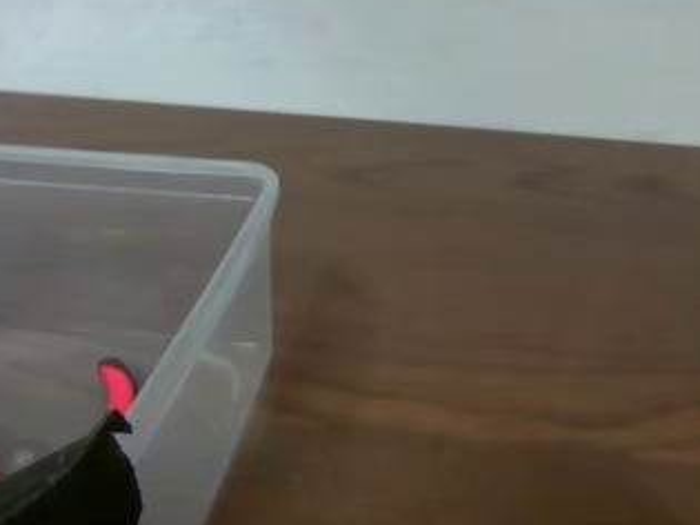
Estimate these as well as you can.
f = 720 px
From the viewpoint of this photo, the surface at (476, 139) is 59.1 centimetres away.
The distance separating the surface at (594, 354) and the surface at (112, 308) is roughly 24.6 centimetres.
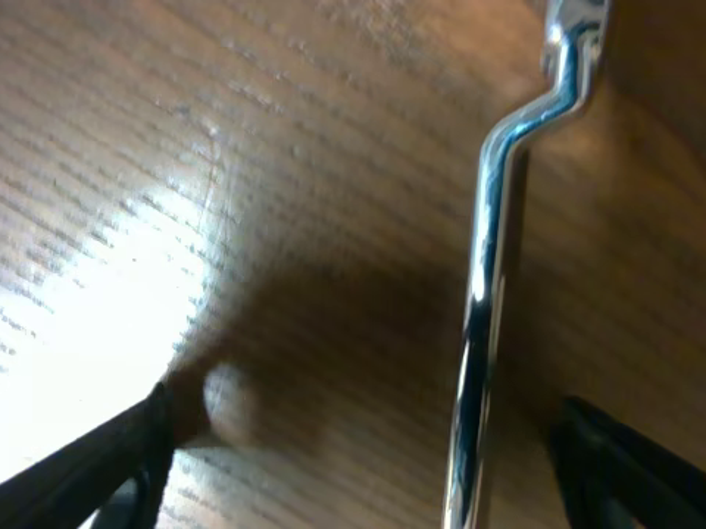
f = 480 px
From the viewpoint of this photo, the surface at (558, 102) is 8.1 centimetres away.
The distance separating the surface at (564, 416) and the surface at (334, 22) is roughly 8.3 centimetres.
